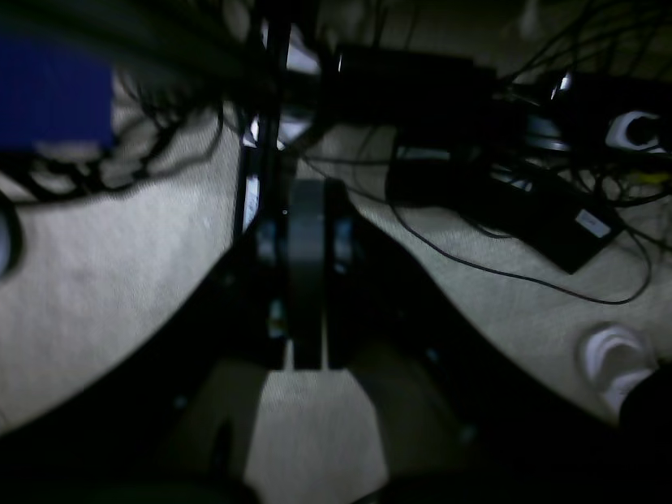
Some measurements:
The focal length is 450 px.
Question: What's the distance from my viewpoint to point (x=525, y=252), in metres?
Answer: 0.754 m.

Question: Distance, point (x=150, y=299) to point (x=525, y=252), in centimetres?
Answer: 65.8 cm.

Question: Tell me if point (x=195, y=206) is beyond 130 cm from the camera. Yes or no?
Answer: No.

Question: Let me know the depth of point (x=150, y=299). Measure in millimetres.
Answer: 795 mm.

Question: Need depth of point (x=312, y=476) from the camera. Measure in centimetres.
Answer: 85.1 cm.

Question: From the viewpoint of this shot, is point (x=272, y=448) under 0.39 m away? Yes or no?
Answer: No.

